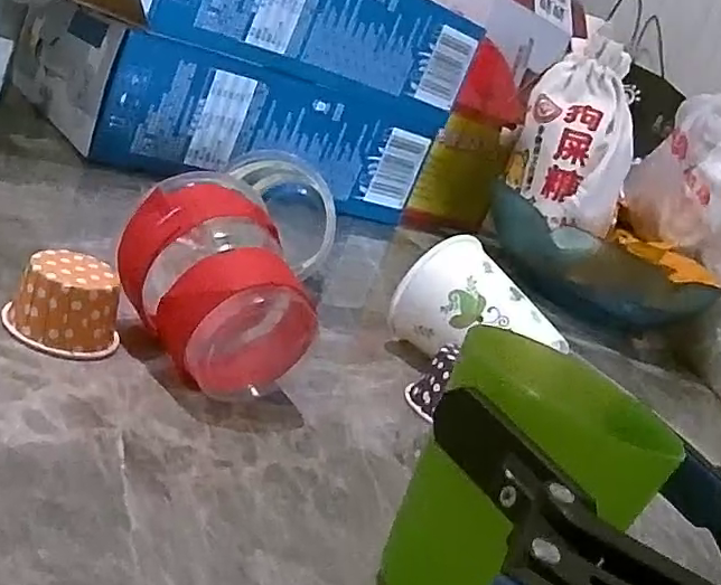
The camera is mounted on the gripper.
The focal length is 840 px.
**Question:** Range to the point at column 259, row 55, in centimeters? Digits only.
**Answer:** 61.3

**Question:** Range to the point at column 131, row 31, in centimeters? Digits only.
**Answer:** 54.8

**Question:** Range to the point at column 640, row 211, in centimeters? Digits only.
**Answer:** 78.9

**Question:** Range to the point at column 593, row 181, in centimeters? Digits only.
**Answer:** 70.6

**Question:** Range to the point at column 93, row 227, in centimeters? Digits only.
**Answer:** 45.8

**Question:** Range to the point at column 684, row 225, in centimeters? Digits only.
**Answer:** 73.4

